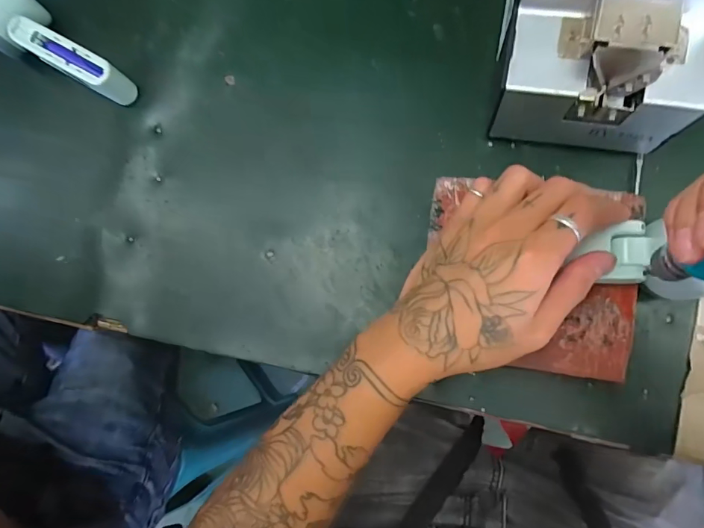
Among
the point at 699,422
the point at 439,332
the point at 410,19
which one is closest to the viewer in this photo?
the point at 439,332

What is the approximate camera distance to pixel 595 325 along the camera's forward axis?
0.954ft

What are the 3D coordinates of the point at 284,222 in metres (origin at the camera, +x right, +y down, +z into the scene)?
(-0.057, -0.034, 0.383)

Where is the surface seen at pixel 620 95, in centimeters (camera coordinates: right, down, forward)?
(17.0, -10.6, 27.4)

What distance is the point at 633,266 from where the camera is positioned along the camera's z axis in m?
0.274

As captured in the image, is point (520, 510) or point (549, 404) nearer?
point (549, 404)

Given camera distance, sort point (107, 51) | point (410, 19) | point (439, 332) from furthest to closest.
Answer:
point (107, 51) → point (410, 19) → point (439, 332)

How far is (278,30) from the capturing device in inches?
15.96

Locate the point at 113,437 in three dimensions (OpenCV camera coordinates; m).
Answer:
(-0.306, 0.224, 0.558)

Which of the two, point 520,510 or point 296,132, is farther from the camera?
point 520,510

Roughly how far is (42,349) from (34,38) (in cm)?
53.6

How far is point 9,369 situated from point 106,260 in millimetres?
441

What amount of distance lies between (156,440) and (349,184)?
0.464m

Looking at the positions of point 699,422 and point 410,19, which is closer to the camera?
point 699,422

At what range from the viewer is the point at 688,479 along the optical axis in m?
0.420

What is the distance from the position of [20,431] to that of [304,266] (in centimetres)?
46.4

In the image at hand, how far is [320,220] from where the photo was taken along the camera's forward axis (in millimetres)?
376

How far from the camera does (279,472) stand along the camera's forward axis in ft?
0.910

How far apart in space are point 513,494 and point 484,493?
0.105 feet

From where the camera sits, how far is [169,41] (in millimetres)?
430

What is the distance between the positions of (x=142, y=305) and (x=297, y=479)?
201 millimetres

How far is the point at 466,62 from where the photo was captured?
374mm

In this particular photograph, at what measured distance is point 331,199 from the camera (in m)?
0.376
